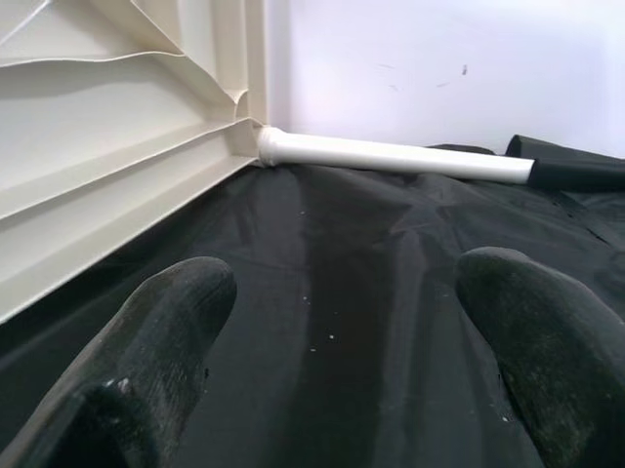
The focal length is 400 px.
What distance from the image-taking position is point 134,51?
11.41 inches

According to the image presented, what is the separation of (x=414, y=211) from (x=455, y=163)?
15.5 cm

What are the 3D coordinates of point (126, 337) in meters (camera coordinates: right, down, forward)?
(-0.030, 0.018, 0.063)

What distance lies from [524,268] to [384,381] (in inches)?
4.02

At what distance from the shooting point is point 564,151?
46.4 cm

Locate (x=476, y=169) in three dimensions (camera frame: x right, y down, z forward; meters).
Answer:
(0.185, -0.066, 0.444)

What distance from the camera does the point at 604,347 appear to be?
0.193 ft

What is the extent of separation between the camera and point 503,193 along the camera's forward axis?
37.9 cm

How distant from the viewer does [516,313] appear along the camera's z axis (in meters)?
0.077

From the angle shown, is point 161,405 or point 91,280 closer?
point 161,405

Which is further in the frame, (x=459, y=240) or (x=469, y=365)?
(x=459, y=240)

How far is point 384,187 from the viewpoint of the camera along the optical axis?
15.25 inches

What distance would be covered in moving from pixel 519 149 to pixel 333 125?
0.252 m

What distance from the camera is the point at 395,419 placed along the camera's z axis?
0.481 feet

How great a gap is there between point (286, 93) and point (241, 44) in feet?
0.465

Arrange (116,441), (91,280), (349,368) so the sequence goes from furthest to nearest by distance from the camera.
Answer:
(91,280), (349,368), (116,441)

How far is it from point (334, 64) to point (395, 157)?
0.187 m

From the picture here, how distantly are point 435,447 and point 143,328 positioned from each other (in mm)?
117

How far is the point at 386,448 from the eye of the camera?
136 mm

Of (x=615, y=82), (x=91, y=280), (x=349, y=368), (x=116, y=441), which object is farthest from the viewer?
(x=615, y=82)

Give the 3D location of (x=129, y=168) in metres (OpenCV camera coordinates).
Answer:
(-0.141, -0.046, 0.303)

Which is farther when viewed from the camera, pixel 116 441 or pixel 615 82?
pixel 615 82

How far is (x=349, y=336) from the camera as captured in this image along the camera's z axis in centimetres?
18.8
